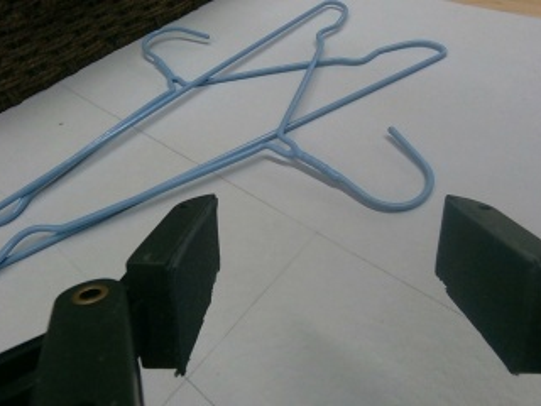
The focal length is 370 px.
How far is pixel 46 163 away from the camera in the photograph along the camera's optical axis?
26.6 centimetres

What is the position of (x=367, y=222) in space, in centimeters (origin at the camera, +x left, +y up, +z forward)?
(-5.3, -1.0, 19.6)

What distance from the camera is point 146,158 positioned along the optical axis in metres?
0.256

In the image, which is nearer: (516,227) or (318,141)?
(516,227)

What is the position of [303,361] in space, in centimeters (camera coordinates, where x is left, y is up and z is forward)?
(-1.4, -6.7, 15.4)

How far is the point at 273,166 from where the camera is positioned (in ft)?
0.765

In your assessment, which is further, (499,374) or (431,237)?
(431,237)

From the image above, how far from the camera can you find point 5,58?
30.4 centimetres

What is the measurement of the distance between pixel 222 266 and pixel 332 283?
0.057m

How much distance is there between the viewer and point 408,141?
231mm

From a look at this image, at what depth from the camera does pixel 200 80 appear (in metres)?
0.304

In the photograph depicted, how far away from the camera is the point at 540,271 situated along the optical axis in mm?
64

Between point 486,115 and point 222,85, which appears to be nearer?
point 486,115

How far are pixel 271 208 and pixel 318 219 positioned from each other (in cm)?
2.8

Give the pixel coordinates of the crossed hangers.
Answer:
(283, 131)

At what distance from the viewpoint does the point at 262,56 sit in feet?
1.062

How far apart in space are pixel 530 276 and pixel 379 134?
0.185m

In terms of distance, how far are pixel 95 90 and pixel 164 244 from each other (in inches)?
11.59
